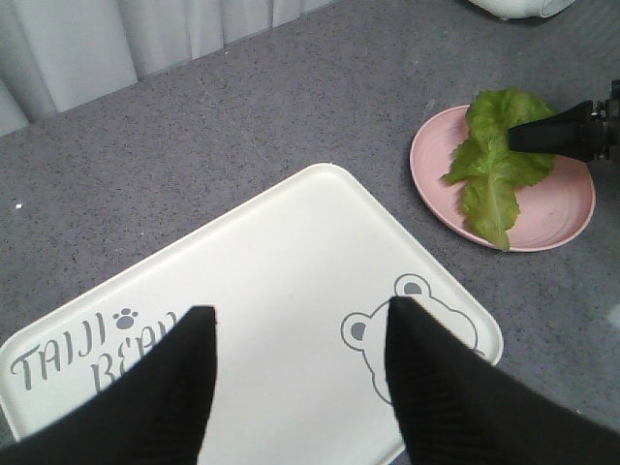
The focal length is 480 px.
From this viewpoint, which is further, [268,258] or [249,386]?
[268,258]

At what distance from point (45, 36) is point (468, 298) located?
1.618ft

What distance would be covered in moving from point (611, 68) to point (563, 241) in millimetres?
350

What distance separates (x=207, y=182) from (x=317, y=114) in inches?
6.52

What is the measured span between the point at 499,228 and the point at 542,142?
91mm

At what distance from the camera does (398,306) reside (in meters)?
0.110

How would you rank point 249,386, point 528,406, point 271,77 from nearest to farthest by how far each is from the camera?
point 528,406
point 249,386
point 271,77

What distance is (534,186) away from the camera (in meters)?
0.545

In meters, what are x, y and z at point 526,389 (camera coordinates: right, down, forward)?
(0.037, 0.029, 0.078)

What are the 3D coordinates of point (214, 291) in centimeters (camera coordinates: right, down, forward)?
(-8.0, 7.5, 45.0)

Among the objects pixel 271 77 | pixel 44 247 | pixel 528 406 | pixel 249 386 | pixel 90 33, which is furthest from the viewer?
pixel 271 77

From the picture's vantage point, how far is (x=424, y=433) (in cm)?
9.3

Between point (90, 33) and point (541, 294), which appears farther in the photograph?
point (90, 33)

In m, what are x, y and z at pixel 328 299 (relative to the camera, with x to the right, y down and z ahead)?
(0.028, 0.083, 0.453)

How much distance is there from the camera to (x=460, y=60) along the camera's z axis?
0.665 m

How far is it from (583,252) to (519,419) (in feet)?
1.684

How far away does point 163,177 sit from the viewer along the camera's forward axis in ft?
1.722

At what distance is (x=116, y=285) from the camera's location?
0.444m

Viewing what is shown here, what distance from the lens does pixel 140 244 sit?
1.561 ft

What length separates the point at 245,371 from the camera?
1.352 feet

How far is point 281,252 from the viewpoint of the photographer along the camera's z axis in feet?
1.563

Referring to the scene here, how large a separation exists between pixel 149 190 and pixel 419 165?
0.298 m

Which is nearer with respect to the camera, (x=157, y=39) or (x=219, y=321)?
(x=219, y=321)
